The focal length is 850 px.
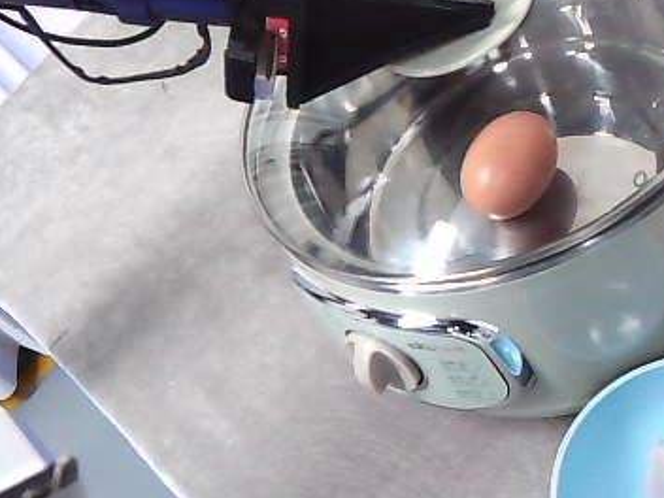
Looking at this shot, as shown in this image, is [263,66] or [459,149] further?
[459,149]

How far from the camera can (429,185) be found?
1.564 ft

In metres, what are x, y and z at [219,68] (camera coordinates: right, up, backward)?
(-0.093, 0.149, -0.728)

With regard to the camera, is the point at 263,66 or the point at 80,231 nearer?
the point at 263,66

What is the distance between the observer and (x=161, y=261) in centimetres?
62.2

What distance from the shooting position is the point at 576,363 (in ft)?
1.14

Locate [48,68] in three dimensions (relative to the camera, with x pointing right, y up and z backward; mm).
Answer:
(-276, 174, -866)

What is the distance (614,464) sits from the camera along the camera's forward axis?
13.91 inches

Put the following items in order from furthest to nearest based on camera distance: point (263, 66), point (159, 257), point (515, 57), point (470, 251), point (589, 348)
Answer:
1. point (159, 257)
2. point (515, 57)
3. point (470, 251)
4. point (589, 348)
5. point (263, 66)

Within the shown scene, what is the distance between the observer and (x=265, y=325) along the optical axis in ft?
1.77

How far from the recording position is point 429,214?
46.9 cm

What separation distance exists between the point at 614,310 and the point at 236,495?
249 millimetres

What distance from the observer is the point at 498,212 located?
415 mm

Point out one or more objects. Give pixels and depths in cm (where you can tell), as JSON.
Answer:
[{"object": "glass lid", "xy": [514, 72]}, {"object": "brown egg", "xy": [510, 161], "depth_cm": 40.5}]

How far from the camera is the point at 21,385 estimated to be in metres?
1.80

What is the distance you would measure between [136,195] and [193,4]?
38.2 centimetres

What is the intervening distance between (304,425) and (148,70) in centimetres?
42.2

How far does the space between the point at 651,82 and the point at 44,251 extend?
0.48 m
